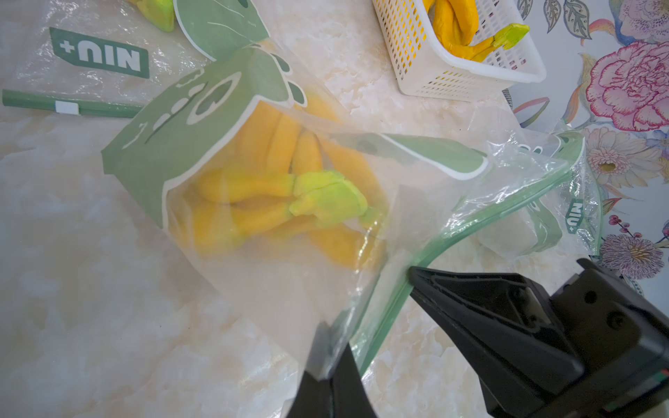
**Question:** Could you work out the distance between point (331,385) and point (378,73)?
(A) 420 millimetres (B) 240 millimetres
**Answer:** A

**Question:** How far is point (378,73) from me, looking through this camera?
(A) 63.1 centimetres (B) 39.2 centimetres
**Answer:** B

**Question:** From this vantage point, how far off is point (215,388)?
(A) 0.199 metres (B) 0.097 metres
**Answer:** A

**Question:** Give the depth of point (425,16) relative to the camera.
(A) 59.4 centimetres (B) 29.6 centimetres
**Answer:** B

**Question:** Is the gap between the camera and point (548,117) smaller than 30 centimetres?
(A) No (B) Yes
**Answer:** A

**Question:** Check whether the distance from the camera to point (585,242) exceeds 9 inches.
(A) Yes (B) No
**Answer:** A

